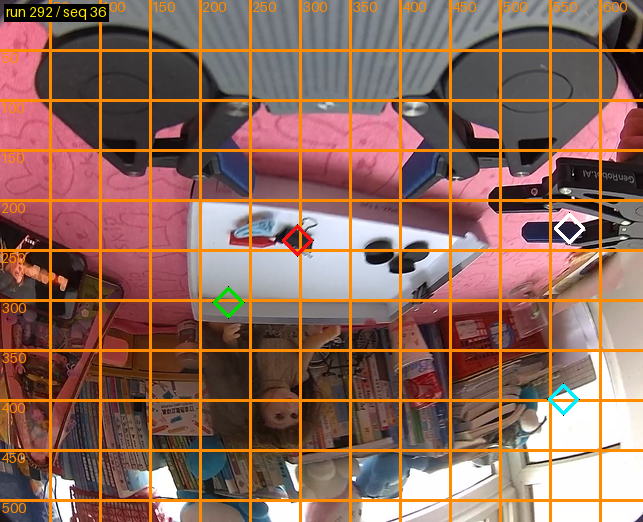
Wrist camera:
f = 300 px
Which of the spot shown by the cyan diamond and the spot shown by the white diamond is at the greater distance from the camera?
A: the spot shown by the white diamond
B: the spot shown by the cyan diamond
B: the spot shown by the cyan diamond
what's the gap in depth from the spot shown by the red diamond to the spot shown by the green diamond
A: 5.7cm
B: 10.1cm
B: 10.1cm
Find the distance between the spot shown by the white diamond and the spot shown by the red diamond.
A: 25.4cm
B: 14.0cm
A: 25.4cm
